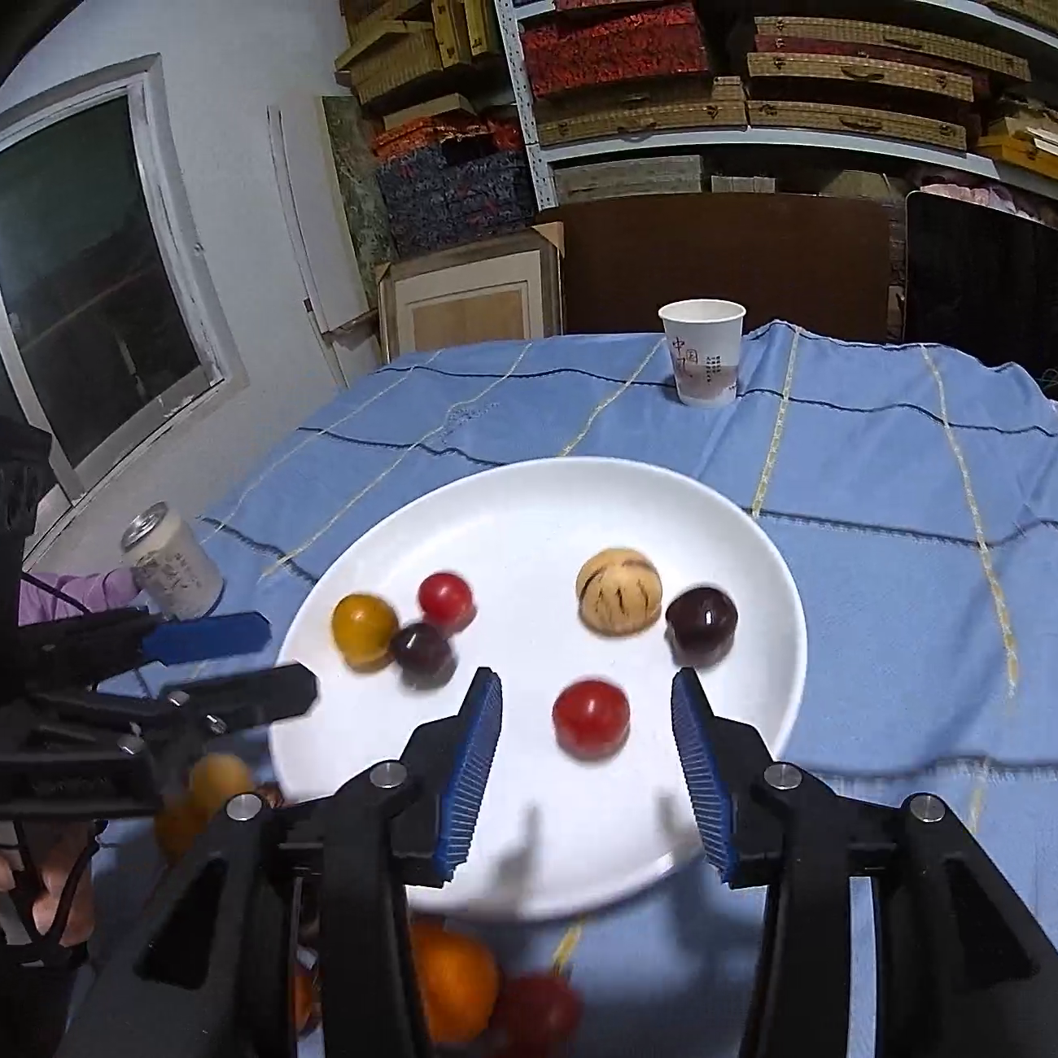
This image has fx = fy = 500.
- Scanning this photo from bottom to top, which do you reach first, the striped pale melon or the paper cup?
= the striped pale melon
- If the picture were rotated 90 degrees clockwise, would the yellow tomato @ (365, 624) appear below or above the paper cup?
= above
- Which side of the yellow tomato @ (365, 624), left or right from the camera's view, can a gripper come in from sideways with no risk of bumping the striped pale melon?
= left
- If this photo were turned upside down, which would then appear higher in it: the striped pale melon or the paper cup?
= the striped pale melon
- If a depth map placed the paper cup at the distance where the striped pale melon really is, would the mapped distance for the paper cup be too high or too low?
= too low
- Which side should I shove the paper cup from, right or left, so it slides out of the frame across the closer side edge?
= left
